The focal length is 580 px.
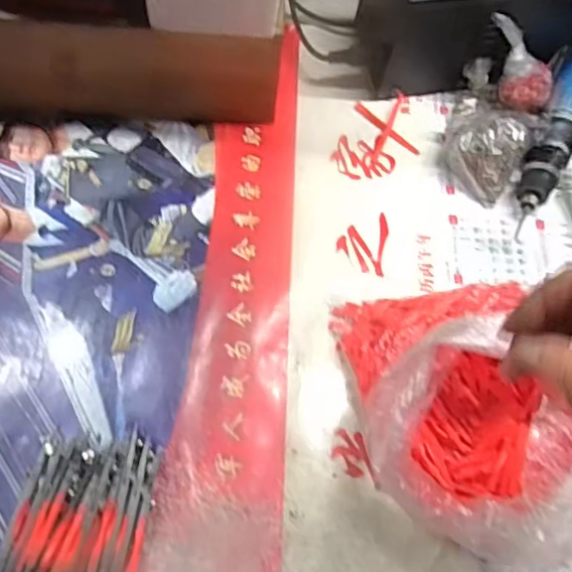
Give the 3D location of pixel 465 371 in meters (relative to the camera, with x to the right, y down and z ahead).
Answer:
(0.117, 0.058, 0.392)

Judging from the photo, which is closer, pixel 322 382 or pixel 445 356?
pixel 445 356

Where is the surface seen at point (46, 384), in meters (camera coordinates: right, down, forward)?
(-0.171, 0.070, 0.398)

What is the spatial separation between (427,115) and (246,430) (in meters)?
0.32

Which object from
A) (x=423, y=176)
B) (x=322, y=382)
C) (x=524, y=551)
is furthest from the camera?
(x=423, y=176)

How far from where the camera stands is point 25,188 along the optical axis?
1.513 feet

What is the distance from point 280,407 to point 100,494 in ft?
0.43

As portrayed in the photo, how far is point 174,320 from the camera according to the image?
42.8cm

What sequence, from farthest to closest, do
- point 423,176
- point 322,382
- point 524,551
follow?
1. point 423,176
2. point 322,382
3. point 524,551

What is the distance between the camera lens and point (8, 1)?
0.41 metres

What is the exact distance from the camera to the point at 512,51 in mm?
482

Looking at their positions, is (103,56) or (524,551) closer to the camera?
(524,551)

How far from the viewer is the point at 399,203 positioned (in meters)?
0.48

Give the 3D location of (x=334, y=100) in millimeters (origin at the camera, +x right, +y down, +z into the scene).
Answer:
(39, -161, 521)

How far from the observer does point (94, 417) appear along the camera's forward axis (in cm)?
38.9

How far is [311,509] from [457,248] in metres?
0.23

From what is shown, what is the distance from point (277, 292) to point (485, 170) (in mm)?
191

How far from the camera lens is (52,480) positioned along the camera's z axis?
361mm

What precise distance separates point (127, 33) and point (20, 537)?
13.96 inches

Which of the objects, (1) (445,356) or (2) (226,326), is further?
(2) (226,326)

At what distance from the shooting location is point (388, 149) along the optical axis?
1.649ft

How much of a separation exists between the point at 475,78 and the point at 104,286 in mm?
353

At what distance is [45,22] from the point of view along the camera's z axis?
0.42 metres
